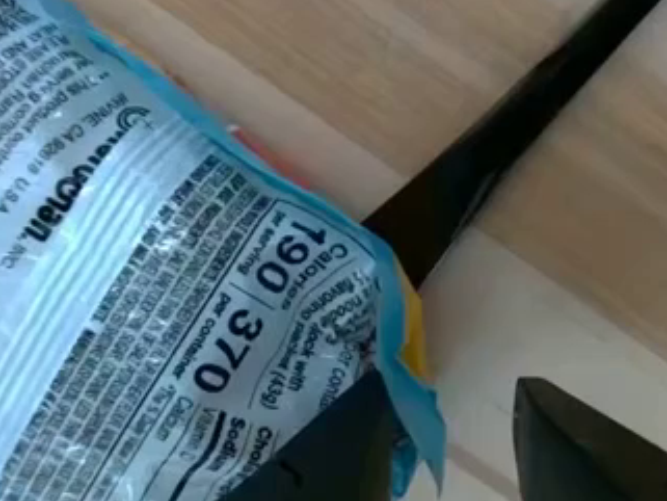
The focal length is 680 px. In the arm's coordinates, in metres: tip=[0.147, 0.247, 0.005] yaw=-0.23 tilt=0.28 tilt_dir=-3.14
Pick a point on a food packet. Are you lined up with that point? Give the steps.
Food packet: pixel (84, 306)
Where the gripper would land: (458, 400)
Offset right in the picture ≈ -0.045 m
Offset up in the picture ≈ 0.023 m
Picture right, in the arm's axes = (cos(yaw), sin(yaw)) = (cos(-0.23), sin(-0.23)) = (0.974, -0.228)
Picture up, in the arm's axes = (-sin(yaw), cos(yaw)) = (0.228, 0.974)
Move = offset right × picture right + offset up × picture up = -0.045 × (0.974, -0.228) + 0.023 × (0.228, 0.974) = (-0.039, 0.033) m
Target = tip + move = (0.147, 0.247) + (-0.039, 0.033) = (0.108, 0.280) m
Distance to move = √((-0.039)² + 0.033²) = 0.051 m
Lined up (within 0.02 m)? 0.051 ≥ 0.02, so no
